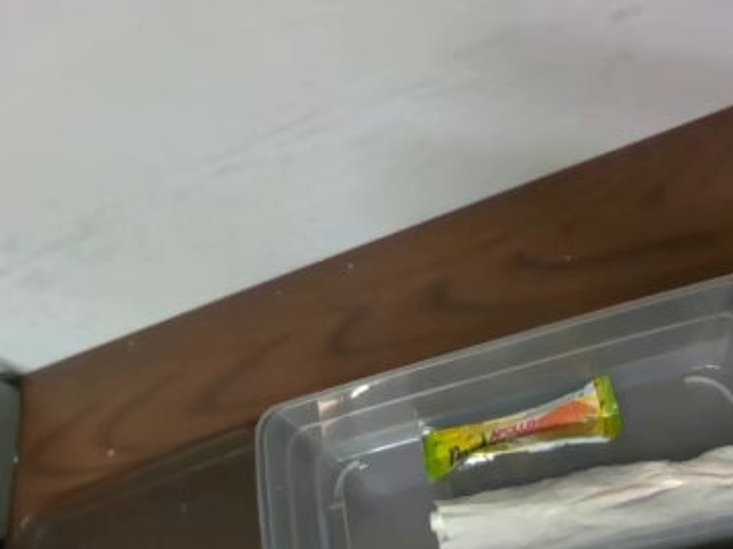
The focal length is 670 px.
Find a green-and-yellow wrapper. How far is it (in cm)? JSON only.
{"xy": [523, 427], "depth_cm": 44.9}
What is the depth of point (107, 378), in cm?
66.6
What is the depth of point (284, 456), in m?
0.453
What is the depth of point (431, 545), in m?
0.464
